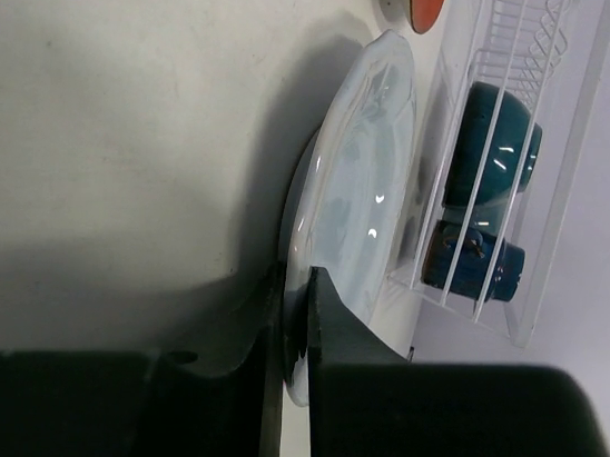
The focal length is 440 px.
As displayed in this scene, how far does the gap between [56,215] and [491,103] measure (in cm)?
37.3

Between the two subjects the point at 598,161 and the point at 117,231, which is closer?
the point at 117,231

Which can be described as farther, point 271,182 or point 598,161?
point 598,161

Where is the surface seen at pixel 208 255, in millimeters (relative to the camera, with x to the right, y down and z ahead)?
(-25, 7, 115)

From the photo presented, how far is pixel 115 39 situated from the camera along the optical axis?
0.241 ft

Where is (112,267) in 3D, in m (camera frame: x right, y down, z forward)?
(-0.037, 0.008, 0.086)

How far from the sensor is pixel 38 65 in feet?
0.21

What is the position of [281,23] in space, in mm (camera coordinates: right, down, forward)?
(-7, -57, 120)

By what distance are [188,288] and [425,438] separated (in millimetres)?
89

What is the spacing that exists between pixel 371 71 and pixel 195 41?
0.07m

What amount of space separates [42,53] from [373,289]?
0.19 metres

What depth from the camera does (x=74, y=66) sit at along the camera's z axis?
6.8 centimetres

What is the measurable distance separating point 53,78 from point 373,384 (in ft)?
0.21

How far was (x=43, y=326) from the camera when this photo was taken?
0.245 feet

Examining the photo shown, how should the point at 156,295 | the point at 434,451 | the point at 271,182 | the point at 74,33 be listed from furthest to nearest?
the point at 271,182
the point at 156,295
the point at 74,33
the point at 434,451

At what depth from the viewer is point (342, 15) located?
15.5 cm

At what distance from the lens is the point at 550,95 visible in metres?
0.72

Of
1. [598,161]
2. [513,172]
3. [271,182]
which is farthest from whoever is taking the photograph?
[598,161]

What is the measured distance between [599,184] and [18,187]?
83.0cm

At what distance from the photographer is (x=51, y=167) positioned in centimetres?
6.9

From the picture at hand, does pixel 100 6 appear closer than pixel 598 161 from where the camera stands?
Yes

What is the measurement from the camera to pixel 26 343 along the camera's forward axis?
7.2cm

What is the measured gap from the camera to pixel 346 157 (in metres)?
0.18
